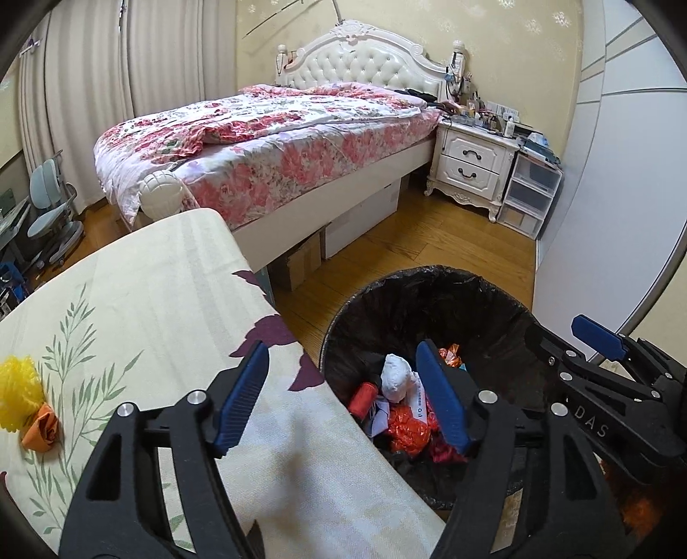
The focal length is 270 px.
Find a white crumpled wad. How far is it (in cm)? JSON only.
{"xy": [397, 372], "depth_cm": 28.6}
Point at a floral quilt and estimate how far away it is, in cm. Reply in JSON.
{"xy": [266, 142], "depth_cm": 59.2}
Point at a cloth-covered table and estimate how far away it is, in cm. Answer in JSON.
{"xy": [142, 293], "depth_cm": 18.1}
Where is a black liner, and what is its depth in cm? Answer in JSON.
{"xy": [430, 284], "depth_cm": 31.5}
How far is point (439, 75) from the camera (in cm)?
143.4
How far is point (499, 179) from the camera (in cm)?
135.7
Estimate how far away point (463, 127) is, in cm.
130.1
